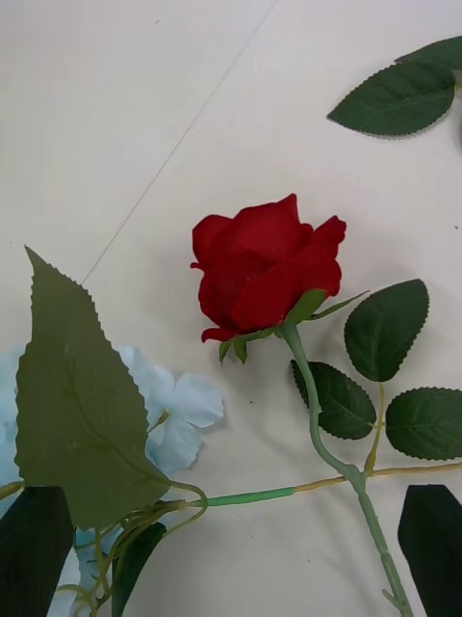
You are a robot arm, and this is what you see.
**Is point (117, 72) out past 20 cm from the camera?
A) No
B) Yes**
B

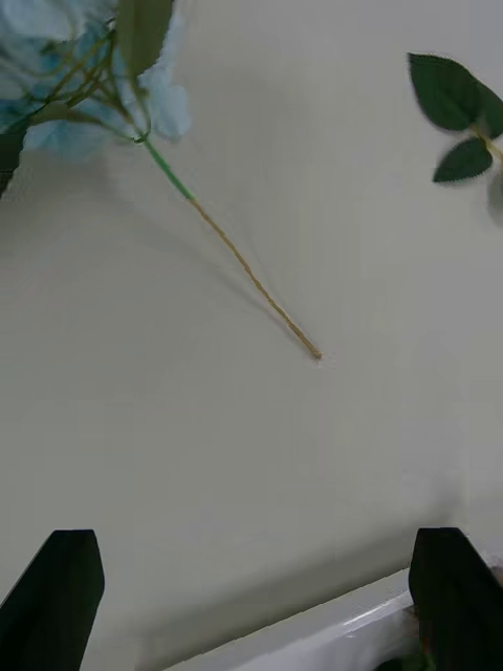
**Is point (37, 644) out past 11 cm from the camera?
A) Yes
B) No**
B

